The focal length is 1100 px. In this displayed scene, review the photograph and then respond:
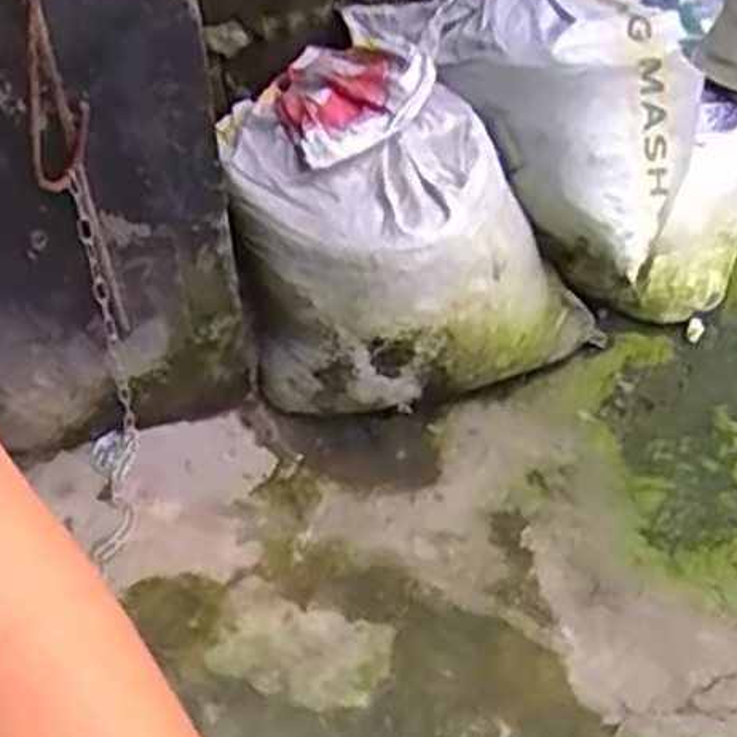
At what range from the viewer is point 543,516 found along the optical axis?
1.553 meters

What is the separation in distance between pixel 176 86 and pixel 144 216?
18.5cm

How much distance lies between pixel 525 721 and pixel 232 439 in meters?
0.565

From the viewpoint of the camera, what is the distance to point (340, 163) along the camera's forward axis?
57.73 inches

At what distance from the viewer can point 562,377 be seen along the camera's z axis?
1673 millimetres

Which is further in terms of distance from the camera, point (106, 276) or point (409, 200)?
point (409, 200)

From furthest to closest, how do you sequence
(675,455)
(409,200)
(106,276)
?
(675,455), (409,200), (106,276)

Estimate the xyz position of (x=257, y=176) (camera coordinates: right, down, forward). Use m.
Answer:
(-0.148, -0.257, 1.466)

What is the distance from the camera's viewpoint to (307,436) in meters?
1.585

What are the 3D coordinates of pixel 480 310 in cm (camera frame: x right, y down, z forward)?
(15.2, -7.9, 149.6)

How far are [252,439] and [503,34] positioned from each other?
26.89 inches

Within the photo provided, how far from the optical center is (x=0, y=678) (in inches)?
9.78

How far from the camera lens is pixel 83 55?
111.2cm

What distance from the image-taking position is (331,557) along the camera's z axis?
1498mm

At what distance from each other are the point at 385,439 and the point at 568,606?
0.348 meters

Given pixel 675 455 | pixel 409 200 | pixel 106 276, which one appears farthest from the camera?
pixel 675 455

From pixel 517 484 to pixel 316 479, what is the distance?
0.957 feet

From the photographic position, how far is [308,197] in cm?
144.2

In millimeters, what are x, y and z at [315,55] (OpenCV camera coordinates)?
(-78, -458, 1607)

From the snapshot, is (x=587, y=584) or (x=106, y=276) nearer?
(x=106, y=276)

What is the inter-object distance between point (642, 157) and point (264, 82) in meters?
0.577

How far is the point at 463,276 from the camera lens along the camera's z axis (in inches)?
58.13
